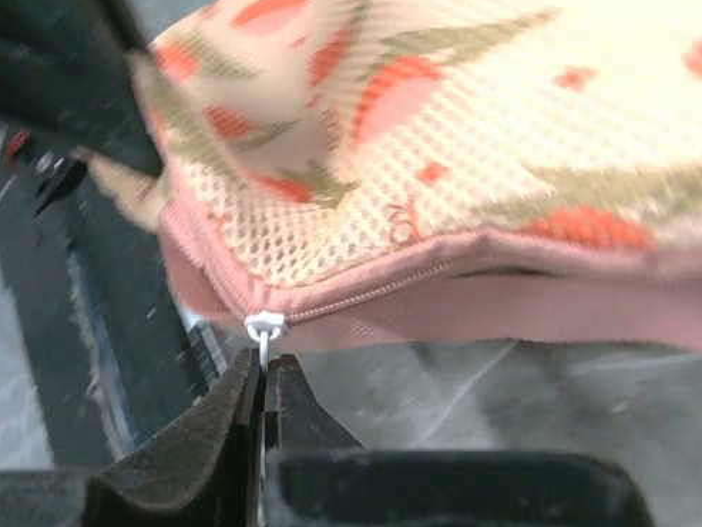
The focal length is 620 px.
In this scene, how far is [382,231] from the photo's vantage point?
0.423 ft

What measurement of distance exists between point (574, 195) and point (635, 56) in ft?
0.124

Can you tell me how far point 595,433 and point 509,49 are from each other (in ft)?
0.336

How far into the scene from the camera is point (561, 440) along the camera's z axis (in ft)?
0.575

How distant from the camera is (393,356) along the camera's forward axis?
20.8cm

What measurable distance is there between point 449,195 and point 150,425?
0.189 metres

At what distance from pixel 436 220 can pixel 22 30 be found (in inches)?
4.39

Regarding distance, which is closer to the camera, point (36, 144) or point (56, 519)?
point (56, 519)

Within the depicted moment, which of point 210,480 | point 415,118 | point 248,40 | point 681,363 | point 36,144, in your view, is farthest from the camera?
point 36,144

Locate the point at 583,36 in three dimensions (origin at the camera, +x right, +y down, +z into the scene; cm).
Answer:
(5.2, -5.1, 14.6)

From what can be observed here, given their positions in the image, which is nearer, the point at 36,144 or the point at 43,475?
the point at 43,475

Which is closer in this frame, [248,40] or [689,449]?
[689,449]

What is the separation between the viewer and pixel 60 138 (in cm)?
16.7

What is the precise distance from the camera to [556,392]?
179 mm

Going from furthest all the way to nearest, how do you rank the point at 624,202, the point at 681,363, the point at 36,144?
the point at 36,144 > the point at 681,363 > the point at 624,202

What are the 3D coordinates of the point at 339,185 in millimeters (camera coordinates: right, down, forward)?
(-3, -18, 144)

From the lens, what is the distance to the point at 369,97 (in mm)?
158

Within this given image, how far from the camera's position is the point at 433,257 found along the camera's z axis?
0.126 m

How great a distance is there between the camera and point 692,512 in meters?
0.156

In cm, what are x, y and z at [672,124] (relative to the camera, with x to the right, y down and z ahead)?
(6.3, -2.7, 12.8)

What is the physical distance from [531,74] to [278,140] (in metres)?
0.069

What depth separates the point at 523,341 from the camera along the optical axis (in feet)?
0.611

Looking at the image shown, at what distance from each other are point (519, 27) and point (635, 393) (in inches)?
3.87
